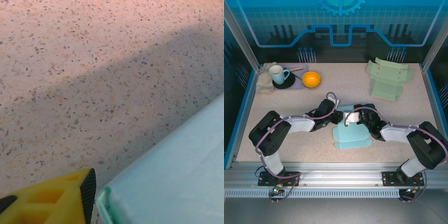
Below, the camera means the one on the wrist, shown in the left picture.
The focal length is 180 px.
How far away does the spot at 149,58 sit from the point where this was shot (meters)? Looks like 0.173 m.
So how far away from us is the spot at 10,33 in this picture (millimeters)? Approximately 155 mm.
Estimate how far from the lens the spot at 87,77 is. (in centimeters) About 15.4 cm from the camera.
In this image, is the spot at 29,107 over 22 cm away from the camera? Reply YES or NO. NO.
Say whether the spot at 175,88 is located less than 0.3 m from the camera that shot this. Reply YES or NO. YES.
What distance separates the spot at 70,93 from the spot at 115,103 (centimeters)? I get 3.7 cm.
